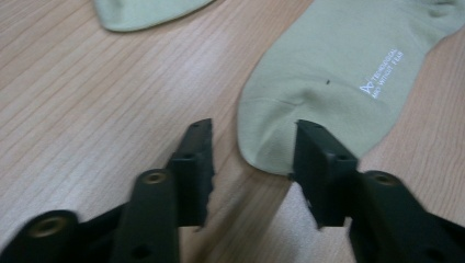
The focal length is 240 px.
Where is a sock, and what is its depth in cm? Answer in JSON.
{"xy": [331, 79], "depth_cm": 12.1}
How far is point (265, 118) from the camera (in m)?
0.114
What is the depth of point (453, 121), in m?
0.135
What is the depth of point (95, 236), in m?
0.061
